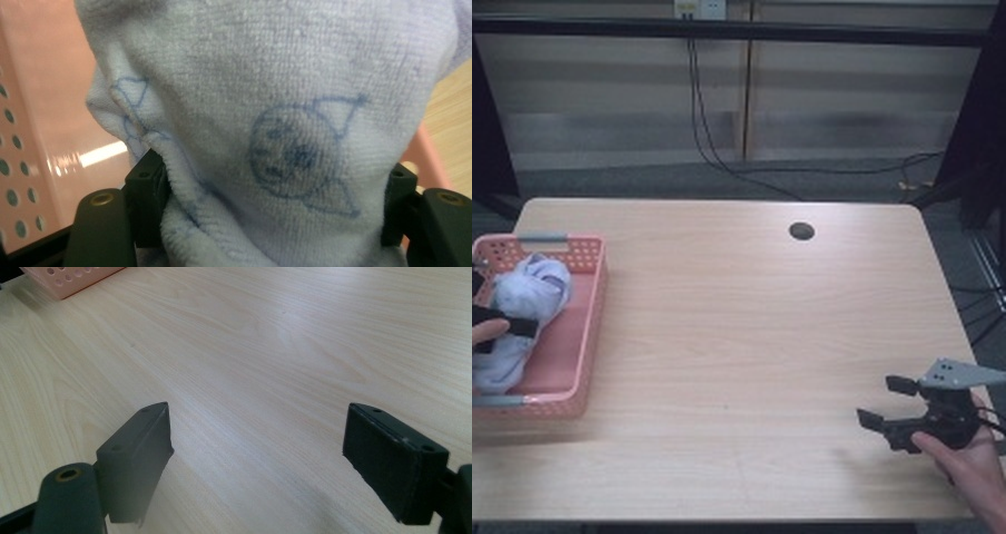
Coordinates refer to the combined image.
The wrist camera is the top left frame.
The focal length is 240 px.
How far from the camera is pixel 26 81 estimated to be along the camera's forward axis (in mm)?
158

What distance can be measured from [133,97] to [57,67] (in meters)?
0.13

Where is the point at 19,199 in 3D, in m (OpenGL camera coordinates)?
(-0.109, -0.033, -0.121)

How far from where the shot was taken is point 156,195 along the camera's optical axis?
0.07 m

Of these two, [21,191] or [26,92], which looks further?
[26,92]

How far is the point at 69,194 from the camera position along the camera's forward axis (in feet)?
0.50

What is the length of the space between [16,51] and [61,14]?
39 millimetres

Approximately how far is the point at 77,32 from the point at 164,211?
0.539 feet

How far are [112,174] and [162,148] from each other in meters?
0.10

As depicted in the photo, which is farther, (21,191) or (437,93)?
(437,93)

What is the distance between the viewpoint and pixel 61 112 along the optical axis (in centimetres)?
16.0

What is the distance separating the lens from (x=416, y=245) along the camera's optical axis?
0.07 metres

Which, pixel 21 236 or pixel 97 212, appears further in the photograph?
pixel 21 236

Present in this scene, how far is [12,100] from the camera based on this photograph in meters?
0.14

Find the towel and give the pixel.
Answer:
[289,104]

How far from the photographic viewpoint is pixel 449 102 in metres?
0.27

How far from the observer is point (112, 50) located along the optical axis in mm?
76

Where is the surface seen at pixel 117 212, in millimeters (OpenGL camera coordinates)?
(-30, -20, -61)
